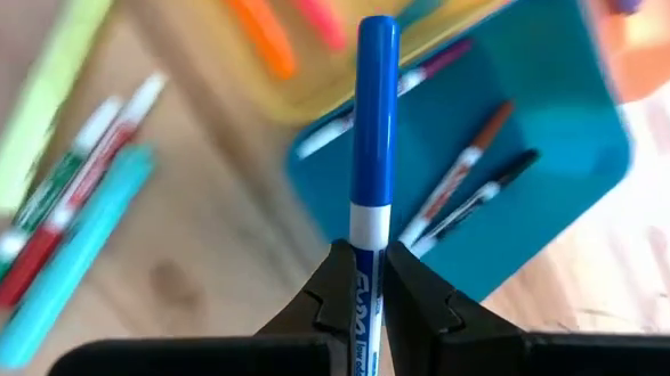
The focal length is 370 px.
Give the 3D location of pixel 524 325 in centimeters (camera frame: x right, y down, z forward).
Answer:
(15.4, 11.2, 30.0)

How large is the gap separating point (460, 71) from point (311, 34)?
0.348ft

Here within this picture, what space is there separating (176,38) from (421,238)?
0.191 m

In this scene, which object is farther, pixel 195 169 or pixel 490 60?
pixel 490 60

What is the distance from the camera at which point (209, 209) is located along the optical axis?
21.1 cm

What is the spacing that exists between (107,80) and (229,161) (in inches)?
2.88

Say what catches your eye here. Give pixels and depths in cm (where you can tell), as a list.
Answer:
- printed white barrel (362, 287)
- blue marker (373, 137): 9.1 cm
- blue tray (513, 137): 27.3 cm

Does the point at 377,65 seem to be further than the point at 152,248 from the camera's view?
No

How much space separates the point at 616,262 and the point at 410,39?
0.903ft

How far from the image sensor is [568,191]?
0.793ft

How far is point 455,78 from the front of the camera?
0.254m

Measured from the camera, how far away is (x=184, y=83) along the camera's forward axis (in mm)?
200

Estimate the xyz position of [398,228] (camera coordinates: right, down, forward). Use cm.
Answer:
(4.3, 2.7, 25.1)

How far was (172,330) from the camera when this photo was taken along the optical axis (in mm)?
211

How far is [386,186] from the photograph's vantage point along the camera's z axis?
9.3 cm

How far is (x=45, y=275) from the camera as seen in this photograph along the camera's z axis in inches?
7.11

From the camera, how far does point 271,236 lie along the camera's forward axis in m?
0.224

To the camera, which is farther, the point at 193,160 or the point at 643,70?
the point at 643,70
